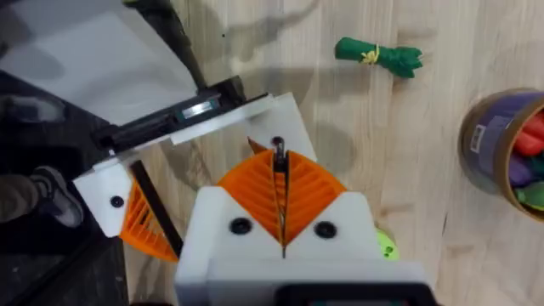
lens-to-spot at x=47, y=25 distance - 118 mm
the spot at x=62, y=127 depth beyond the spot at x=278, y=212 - 1066 mm
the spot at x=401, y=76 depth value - 374 mm
